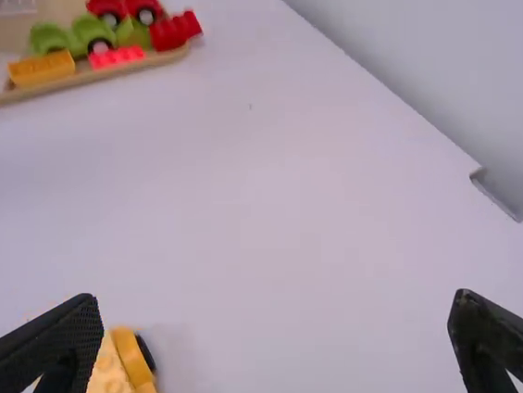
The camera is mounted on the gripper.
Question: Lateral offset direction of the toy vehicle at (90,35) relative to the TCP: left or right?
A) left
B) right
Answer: A

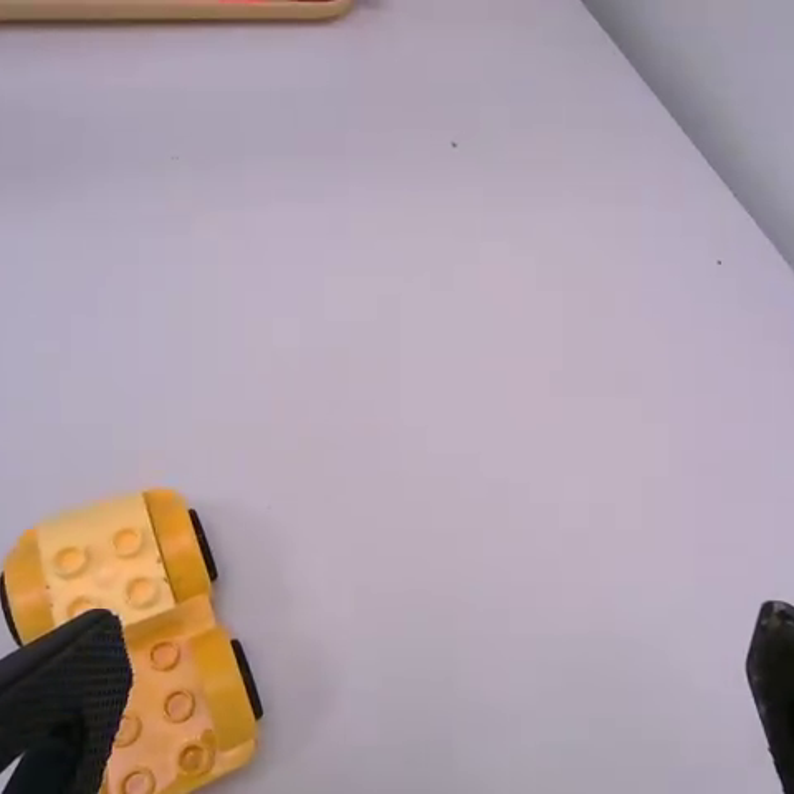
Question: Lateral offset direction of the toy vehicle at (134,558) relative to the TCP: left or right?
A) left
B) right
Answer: A

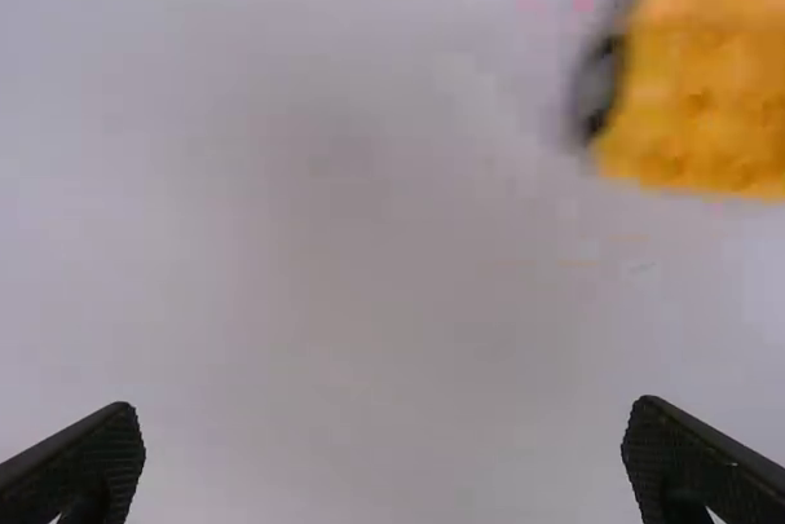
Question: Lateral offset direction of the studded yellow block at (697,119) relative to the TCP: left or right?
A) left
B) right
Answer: B

